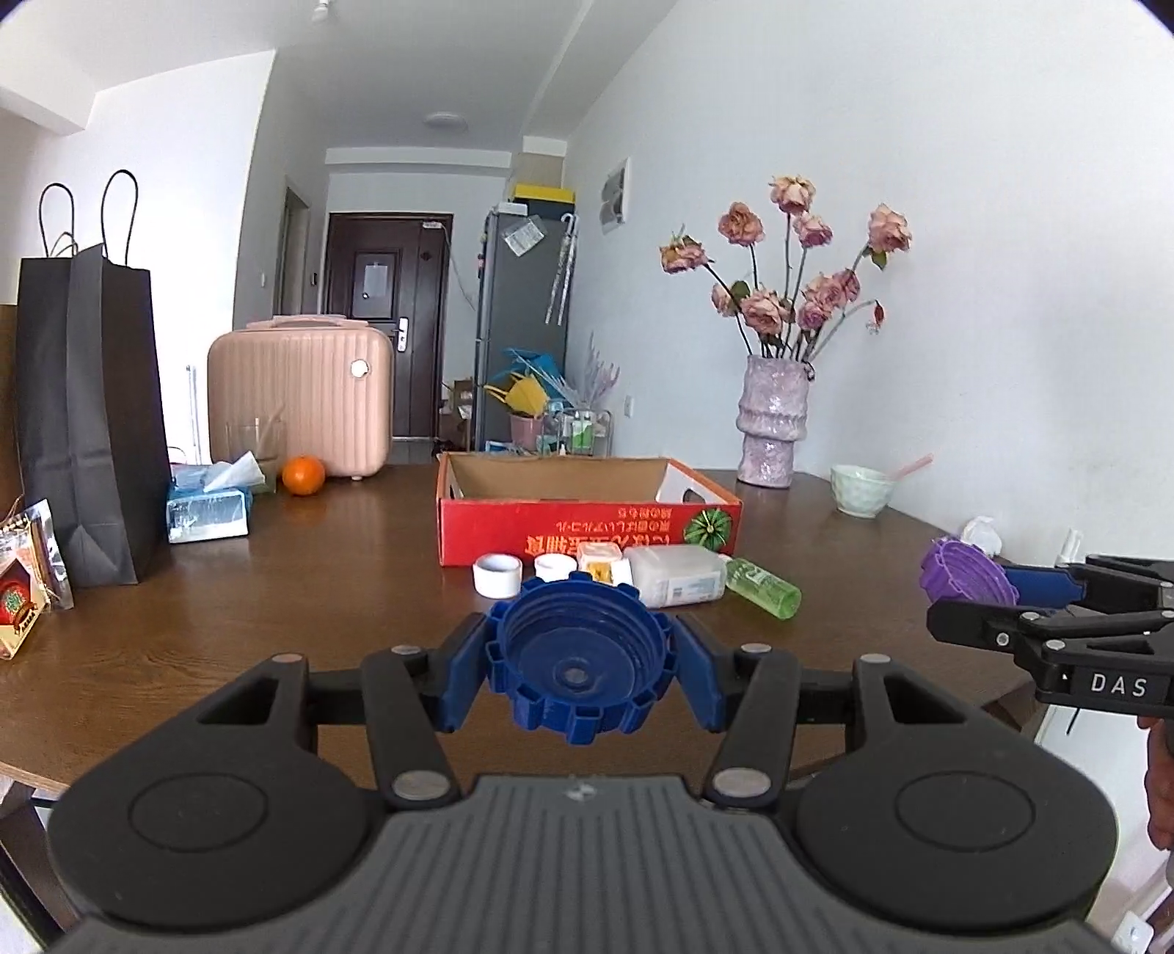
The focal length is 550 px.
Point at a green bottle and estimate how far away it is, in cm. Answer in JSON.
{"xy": [764, 588], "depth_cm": 48.6}
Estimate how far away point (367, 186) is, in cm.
418.0
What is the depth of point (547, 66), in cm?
250.5
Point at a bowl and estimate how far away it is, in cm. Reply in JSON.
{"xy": [863, 490], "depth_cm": 80.7}
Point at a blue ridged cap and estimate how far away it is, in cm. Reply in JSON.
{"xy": [569, 646], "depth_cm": 14.4}
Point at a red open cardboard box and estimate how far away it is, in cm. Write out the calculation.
Position in the image: (588, 525)
Endpoints: (436, 510), (742, 510)
Apparent size = 742 − 436 = 306 px
Physical size ≈ 32.5 cm
Depth = focal length × physical size ÷ apparent size = 550 × 32.5 ÷ 306 = 58.4 cm
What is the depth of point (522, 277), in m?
3.22
